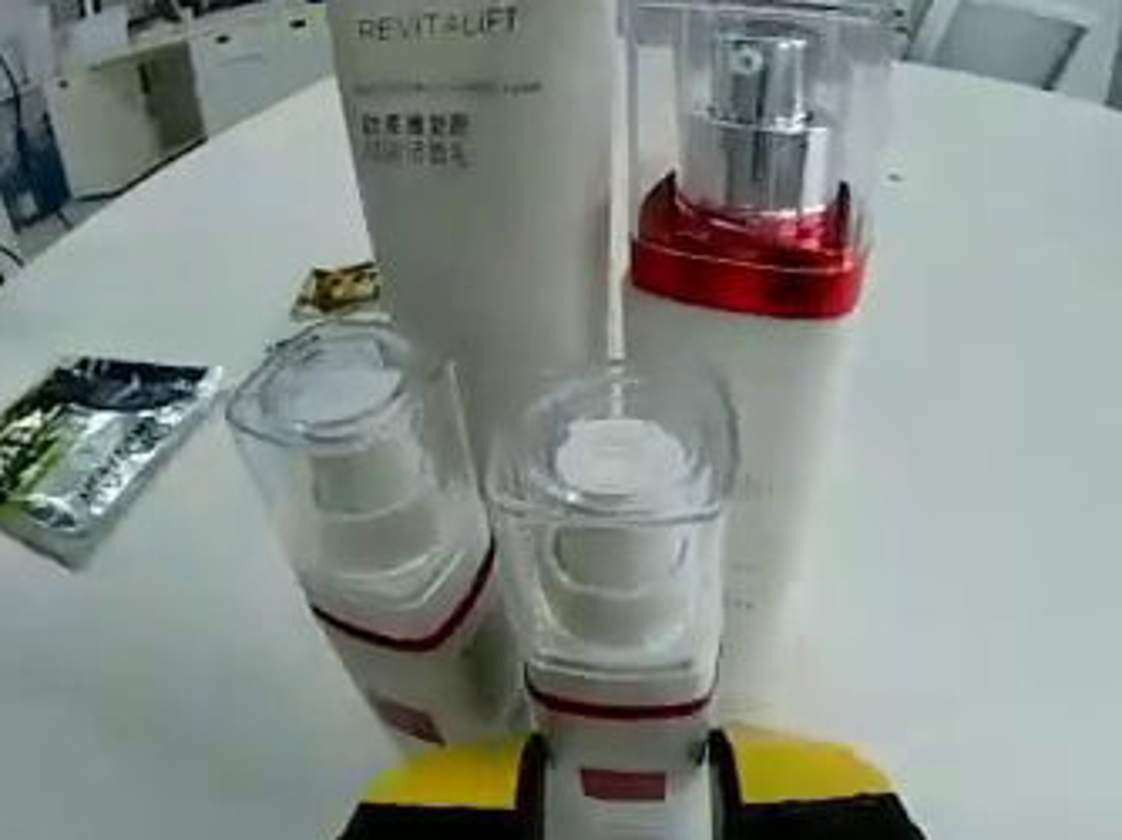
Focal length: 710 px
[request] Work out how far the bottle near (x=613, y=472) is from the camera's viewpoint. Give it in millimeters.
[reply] 78 mm.
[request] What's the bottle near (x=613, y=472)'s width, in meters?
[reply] 0.03 m
